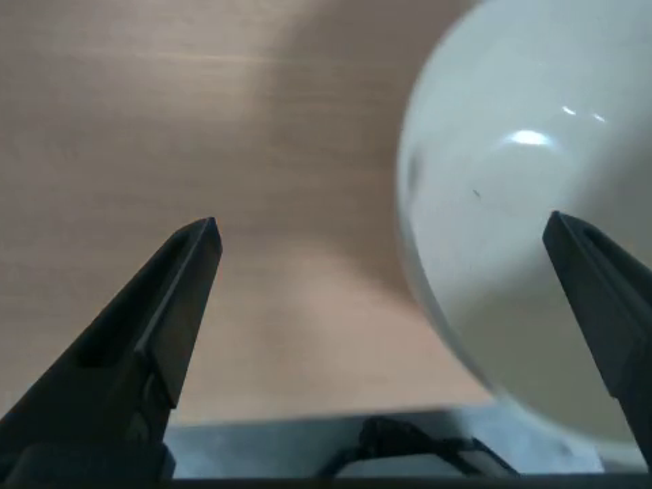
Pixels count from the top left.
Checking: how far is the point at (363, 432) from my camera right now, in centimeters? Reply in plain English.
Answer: From where the picture was taken, the point at (363, 432) is about 85.6 centimeters away.
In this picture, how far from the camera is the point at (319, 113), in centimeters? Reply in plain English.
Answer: Relative to the camera, the point at (319, 113) sits at a depth of 19.0 centimeters.
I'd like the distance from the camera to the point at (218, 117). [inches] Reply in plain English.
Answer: From where the picture was taken, the point at (218, 117) is about 7.3 inches away.
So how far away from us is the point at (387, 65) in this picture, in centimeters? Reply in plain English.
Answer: From the viewpoint of this photo, the point at (387, 65) is 19.4 centimeters away.
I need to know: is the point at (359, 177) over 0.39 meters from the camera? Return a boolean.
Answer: False
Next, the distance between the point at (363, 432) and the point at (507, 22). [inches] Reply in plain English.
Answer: The 3D distance between the point at (363, 432) and the point at (507, 22) comes to 33.1 inches.
